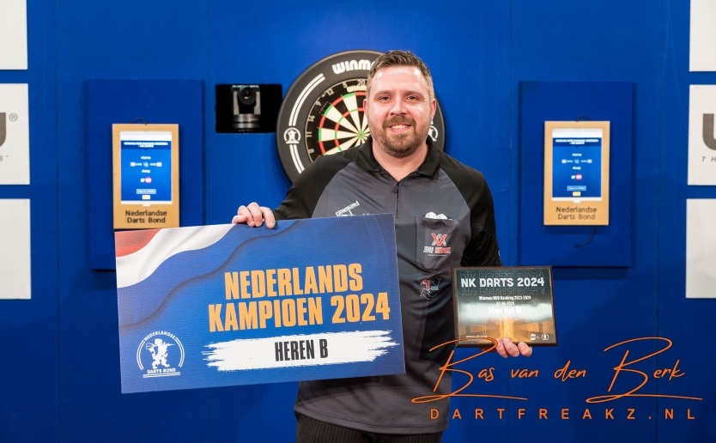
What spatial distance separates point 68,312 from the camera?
3439 millimetres

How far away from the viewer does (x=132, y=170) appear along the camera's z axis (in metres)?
3.37

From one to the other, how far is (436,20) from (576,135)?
84cm

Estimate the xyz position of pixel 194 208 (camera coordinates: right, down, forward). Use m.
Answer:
(-0.75, -0.06, 3.42)

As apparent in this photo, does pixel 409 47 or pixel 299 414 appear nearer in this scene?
pixel 299 414

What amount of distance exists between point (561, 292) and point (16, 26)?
2.80 metres

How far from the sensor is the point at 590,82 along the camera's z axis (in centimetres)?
343

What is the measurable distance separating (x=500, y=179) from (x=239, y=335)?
1.78m

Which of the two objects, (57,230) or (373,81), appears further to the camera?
(57,230)

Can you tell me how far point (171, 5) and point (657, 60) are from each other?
2.27 m

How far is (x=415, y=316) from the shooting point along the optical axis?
213cm

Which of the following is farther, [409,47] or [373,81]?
[409,47]

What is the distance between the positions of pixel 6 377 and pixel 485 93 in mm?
2590

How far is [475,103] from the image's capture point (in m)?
3.45

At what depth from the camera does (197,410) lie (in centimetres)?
347

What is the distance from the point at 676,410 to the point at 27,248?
313cm

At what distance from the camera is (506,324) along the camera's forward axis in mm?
2092

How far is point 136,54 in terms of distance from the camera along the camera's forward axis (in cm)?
340

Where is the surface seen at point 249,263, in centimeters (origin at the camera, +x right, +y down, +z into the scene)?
(-31, 12, 212)

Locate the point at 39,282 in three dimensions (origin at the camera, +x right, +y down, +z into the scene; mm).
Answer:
(-1480, 281, 3439)

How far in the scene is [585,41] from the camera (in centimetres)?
345
